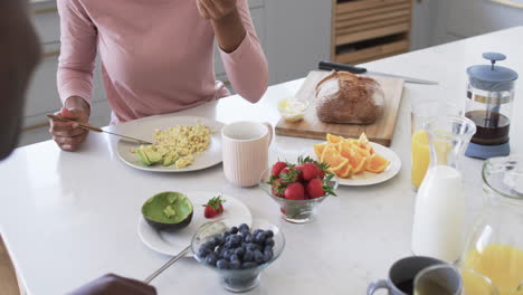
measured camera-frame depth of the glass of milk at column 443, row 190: 1.51 m
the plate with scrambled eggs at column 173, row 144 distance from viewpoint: 1.92 m
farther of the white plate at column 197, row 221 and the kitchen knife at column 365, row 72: The kitchen knife
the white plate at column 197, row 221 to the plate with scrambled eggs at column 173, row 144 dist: 0.30 m
